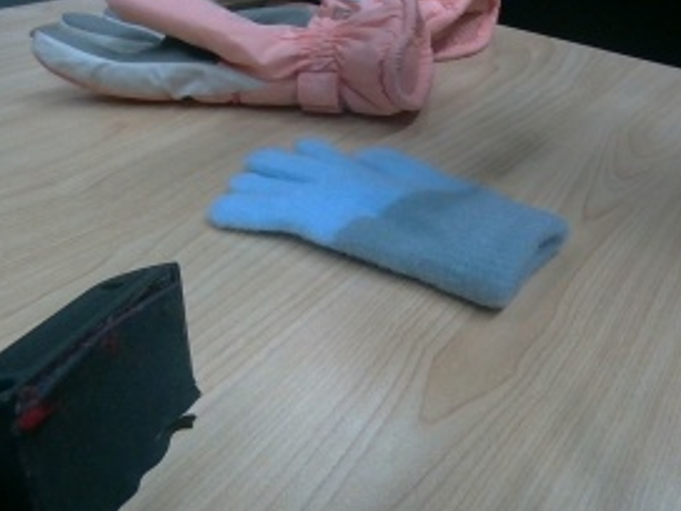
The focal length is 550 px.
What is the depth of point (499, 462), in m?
0.14
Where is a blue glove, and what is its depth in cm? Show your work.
Pixel: (369, 204)
Endpoints: (245, 170), (545, 260)
Apparent size = √((545 - 245)² + (260 - 170)²) = 313 px
Physical size ≈ 13.2 cm
Depth = focal length × physical size / apparent size = 550 × 13.2 / 313 = 23.2 cm
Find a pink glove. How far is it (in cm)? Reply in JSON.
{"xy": [454, 11], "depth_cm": 35.7}
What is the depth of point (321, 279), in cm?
19.5
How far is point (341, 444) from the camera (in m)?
0.14
